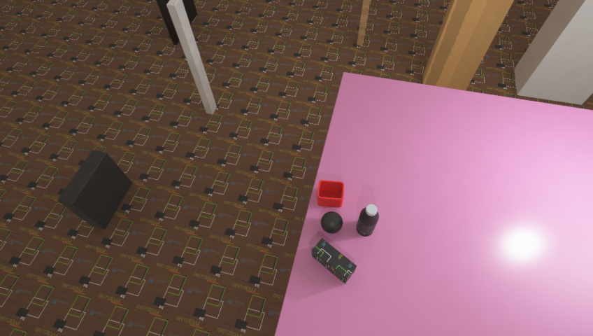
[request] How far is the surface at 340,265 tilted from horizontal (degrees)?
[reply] 1°
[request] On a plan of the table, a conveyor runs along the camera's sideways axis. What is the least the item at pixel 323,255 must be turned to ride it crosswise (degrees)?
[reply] 46°
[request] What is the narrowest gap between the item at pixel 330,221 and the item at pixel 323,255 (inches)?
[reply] 1.4 in
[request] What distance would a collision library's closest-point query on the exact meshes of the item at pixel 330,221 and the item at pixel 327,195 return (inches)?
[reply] 1.3 in
